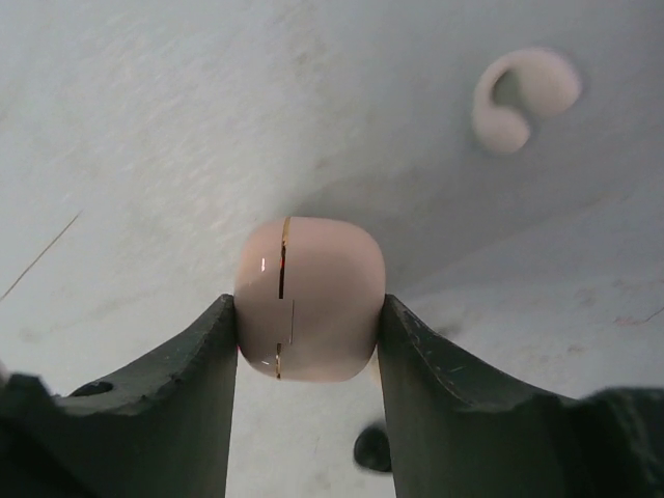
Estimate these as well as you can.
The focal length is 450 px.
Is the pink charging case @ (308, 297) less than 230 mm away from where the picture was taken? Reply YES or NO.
YES

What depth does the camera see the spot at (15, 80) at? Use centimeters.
13.2 cm

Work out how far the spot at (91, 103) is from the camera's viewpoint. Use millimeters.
134 mm

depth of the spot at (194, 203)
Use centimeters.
14.6 cm

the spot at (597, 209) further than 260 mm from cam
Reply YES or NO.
NO

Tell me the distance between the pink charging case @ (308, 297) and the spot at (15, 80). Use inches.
4.4 in

